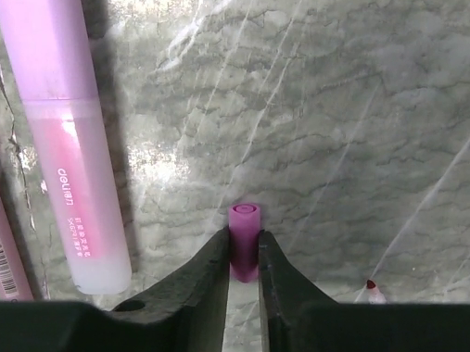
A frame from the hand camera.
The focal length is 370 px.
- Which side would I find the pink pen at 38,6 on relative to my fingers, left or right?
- Left
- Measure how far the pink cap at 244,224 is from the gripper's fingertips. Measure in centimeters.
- ~1.3 centimeters
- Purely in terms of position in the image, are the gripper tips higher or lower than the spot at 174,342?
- Higher
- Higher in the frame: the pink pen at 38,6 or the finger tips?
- The pink pen at 38,6
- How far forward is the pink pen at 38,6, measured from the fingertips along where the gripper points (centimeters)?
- ~2.4 centimeters
